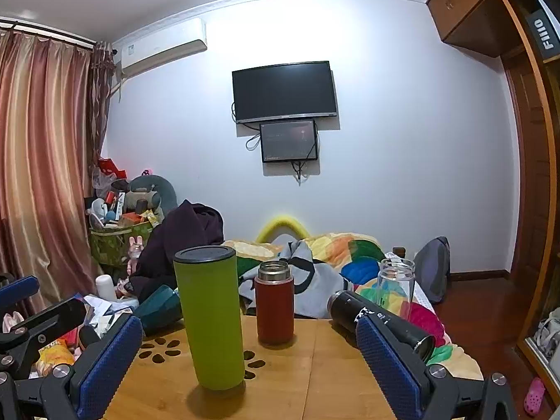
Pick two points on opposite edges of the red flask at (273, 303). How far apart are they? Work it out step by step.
True span ~ 5.8 cm
Edge pixels: (255, 304), (294, 303)
Apparent span = sqrt((294 - 255)**2 + (304 - 303)**2) = 39 px
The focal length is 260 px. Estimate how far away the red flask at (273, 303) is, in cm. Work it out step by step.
Distance = focal length * true span / apparent span = 260 * 5.8 / 39 = 38.7 cm
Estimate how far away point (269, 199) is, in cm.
191.1
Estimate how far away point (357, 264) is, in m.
0.903
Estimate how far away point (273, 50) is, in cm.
154.5
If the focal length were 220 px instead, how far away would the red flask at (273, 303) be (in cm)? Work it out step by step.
Distance = focal length * true span / apparent span = 220 * 5.8 / 39 = 32.7 cm
